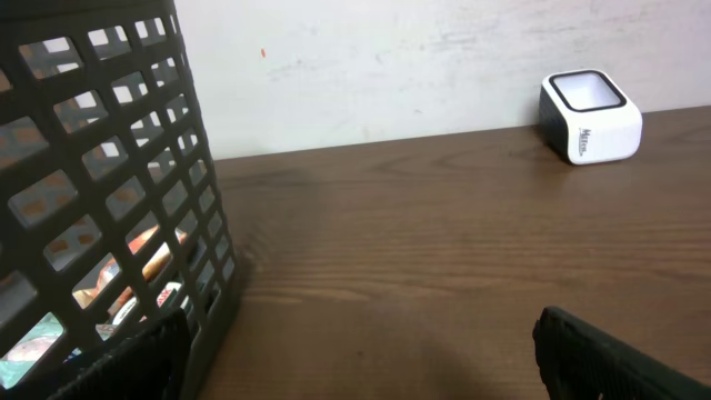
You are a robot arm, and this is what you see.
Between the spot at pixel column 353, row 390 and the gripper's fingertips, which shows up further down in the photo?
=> the spot at pixel column 353, row 390
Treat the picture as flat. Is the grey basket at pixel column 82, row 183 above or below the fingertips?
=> above
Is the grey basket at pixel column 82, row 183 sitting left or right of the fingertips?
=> left
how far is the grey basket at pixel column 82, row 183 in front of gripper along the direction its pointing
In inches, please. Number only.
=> 2.8
